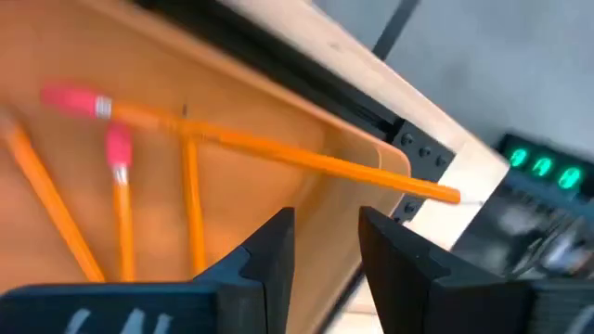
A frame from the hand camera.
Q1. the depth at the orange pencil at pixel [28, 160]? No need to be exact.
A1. Close to 0.13 metres.

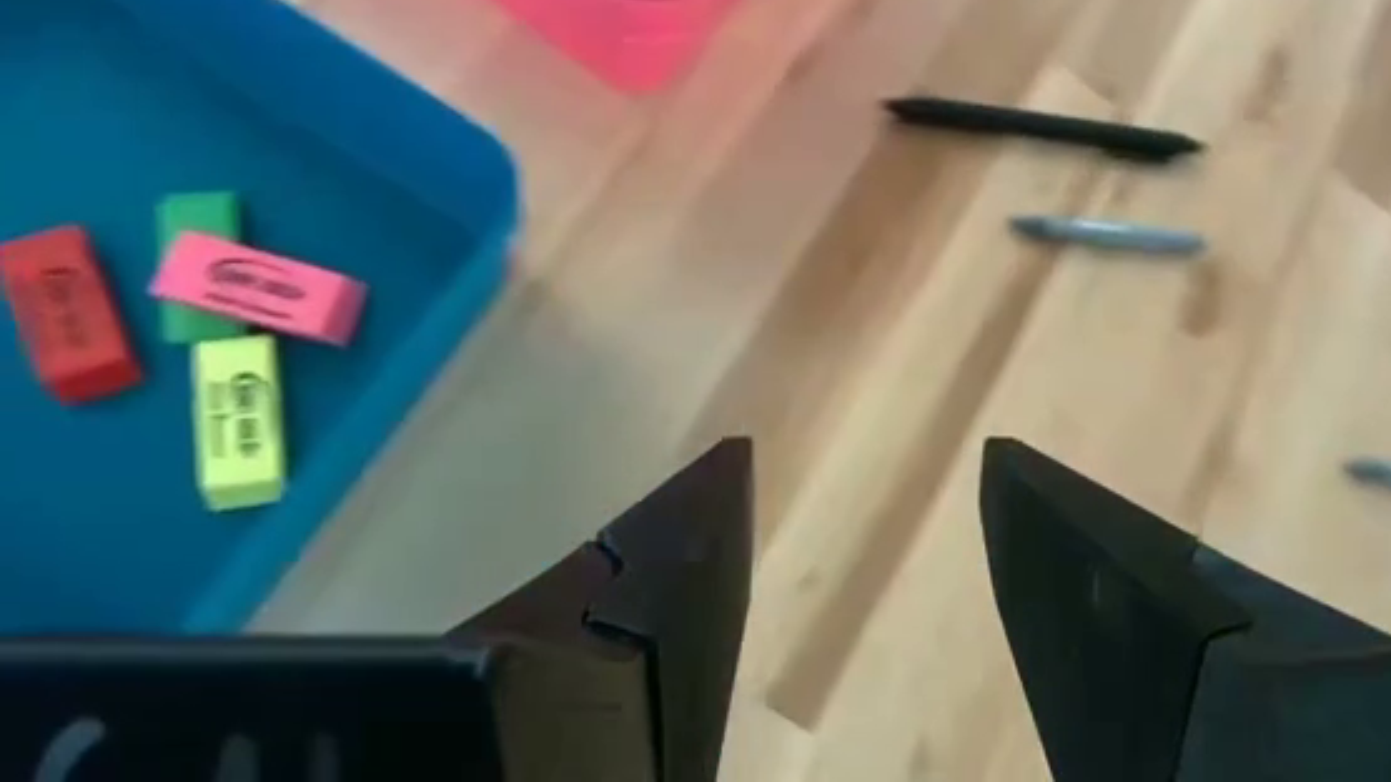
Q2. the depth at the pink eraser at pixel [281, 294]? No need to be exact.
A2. Close to 0.24 metres.

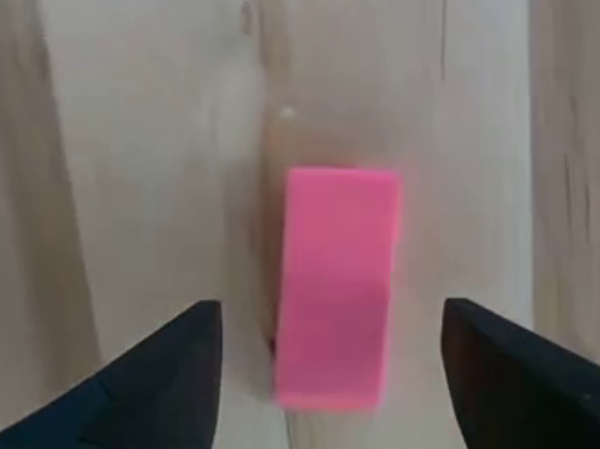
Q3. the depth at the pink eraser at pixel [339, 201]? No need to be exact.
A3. Close to 0.11 metres.

